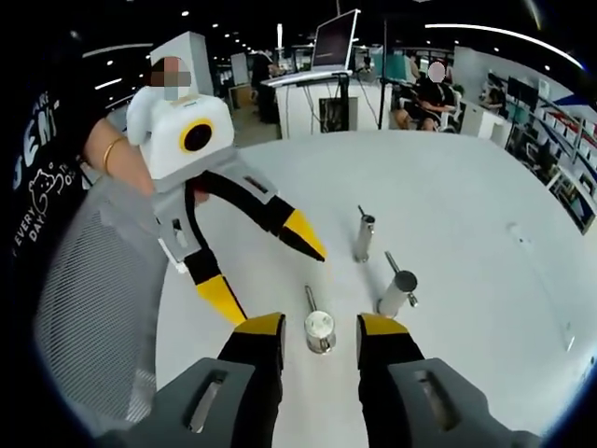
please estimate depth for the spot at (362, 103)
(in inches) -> 65 inches.
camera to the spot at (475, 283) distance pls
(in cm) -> 18 centimeters.
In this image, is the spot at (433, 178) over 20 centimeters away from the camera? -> Yes.
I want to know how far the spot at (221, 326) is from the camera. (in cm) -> 18 centimeters.
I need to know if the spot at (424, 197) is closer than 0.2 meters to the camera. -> No.
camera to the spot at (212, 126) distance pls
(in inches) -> 4 inches.
